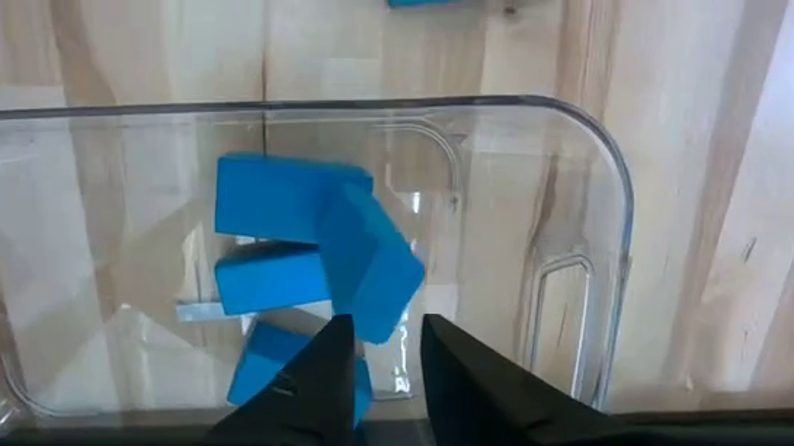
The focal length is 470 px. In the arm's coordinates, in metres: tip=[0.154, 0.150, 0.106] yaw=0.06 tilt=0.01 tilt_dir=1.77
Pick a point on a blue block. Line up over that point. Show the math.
Blue block: at (272, 188)
Spot straight below the gripper: (377, 210)
Gap right in the image ~ -0.042 m
Gap up in the image ~ 0.017 m
Image right, in the arm's axes = (cos(yaw), sin(yaw)) = (cos(0.06), sin(0.06)) = (0.998, 0.060)
Image up, in the arm's axes = (-sin(yaw), cos(yaw)) = (-0.060, 0.998)
Move = gap right * image right + gap up * image up = -0.042 * (0.998, 0.060) + 0.017 * (-0.060, 0.998) = (-0.043, 0.014) m
Goal = tip + move = (0.154, 0.150) + (-0.043, 0.014) = (0.111, 0.164) m
Distance to move = sqrt((-0.043)**2 + 0.014**2) = 0.045 m
Already lined up (within 0.02 m)? 0.045 >= 0.02, so no
